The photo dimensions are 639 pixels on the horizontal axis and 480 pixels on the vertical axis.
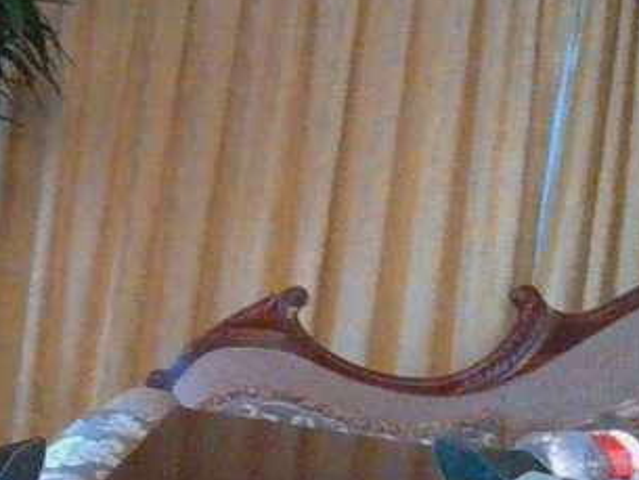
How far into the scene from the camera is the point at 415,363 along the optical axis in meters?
2.631

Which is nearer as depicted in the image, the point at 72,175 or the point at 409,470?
the point at 409,470

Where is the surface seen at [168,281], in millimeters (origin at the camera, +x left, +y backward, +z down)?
(486, -2610, 135)

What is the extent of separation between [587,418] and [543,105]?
106.1 cm

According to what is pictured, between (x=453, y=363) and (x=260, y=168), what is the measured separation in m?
0.841

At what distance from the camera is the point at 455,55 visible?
262.5 cm

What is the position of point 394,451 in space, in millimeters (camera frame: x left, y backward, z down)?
(-74, -854, 216)

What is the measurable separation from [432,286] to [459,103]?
22.26 inches

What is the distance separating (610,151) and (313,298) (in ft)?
3.267

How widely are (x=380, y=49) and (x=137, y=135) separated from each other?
806mm

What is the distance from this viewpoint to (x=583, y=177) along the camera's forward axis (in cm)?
261.2

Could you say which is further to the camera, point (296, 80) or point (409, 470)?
point (296, 80)

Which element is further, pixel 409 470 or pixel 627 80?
pixel 627 80

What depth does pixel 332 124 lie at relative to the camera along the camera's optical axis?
2.612 m

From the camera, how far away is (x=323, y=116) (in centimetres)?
261.2

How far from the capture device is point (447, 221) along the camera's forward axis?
261.8cm

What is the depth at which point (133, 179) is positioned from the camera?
102.63 inches

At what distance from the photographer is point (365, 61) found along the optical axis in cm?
261.9

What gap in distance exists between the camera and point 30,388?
2559mm

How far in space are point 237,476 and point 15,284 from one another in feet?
6.924

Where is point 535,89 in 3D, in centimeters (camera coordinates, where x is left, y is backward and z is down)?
(-63.9, -261.5, -45.3)
